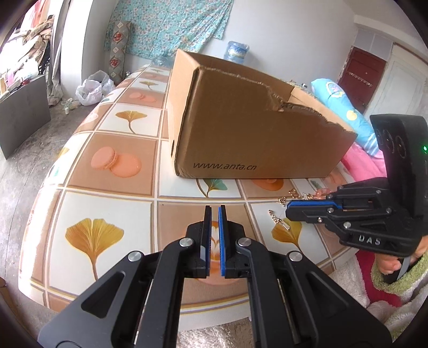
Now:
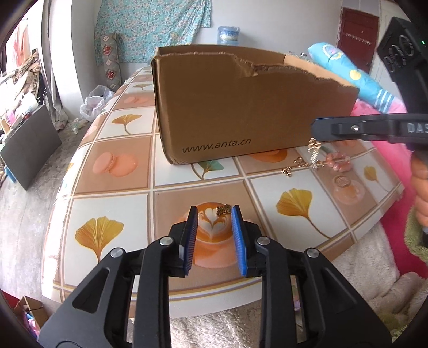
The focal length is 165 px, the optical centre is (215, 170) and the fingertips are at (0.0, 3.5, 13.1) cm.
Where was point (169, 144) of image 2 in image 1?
[183, 156]
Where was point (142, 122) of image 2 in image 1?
[147, 123]
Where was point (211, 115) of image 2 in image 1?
[232, 138]
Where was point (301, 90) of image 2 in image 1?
[311, 130]
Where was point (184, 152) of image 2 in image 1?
[194, 167]
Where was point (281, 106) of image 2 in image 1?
[291, 141]
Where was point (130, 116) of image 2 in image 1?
[135, 113]
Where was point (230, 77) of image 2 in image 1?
[259, 107]
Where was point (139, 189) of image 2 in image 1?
[142, 196]
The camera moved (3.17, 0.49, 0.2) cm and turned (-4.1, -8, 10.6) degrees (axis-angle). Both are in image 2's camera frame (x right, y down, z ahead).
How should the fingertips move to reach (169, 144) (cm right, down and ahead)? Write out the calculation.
In image 1: (183, 156)
Lens distortion: small
With the camera's turn undone = (183, 156) rotated by (4.1, 8, -10.6) degrees = (203, 148)
Shift in x = 203 - 169 = 34 px
Pixels from centre = 203 - 215 = -12 px
Depth = (focal length × move right - pixels from centre × move ahead) / shift = (165 × 3.17 - (-12) × 0.2) / 34 = (523.05 - (-2.4)) / 34 = 525.45 / 34 = 15.5 cm
Right of the camera ≈ -4.4 cm
Down from the camera ≈ -2.6 cm
From the fingertips = (right, down, depth) - fingertips = (-4.4, -2.6, 15.5) - (0.0, 3.5, 13.1) = (-4.4, -6.1, 2.4) cm
Would closing now pinch that exact spot? no
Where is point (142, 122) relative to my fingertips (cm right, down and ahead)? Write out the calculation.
In image 1: (147, 123)
Lens distortion: too large to triangulate
Depth by eye ≈ 23.4 cm
Right of the camera ≈ -11.5 cm
Down from the camera ≈ -7.6 cm
From the fingertips = (right, down, depth) - fingertips = (-11.5, -7.6, 23.4) - (0.0, 3.5, 13.1) = (-11.5, -11.1, 10.3) cm
Would closing now pinch that exact spot? no
